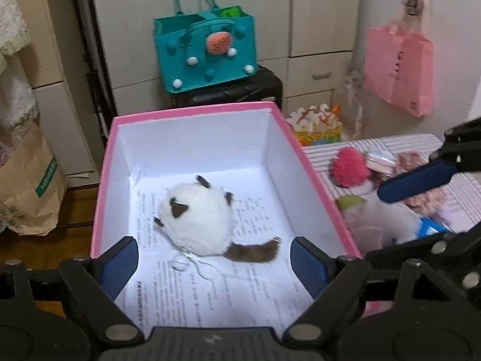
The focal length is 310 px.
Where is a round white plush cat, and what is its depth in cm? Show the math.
Pixel: (199, 220)
Edges: (171, 189), (250, 263)
Size in the image = √((250 - 171)² + (263 - 189)²) = 108 px
Real size ≈ 11.8 cm
Depth = focal length · real size / size in the image = 310 · 11.8 / 108 = 33.9 cm
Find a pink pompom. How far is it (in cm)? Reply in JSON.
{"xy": [349, 166], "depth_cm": 40.5}
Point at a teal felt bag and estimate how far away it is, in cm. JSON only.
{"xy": [208, 49], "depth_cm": 82.8}
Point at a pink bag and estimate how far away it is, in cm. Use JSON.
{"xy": [399, 69], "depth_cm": 90.6}
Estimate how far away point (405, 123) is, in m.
1.022
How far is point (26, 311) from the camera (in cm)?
5.8
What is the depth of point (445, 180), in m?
0.157
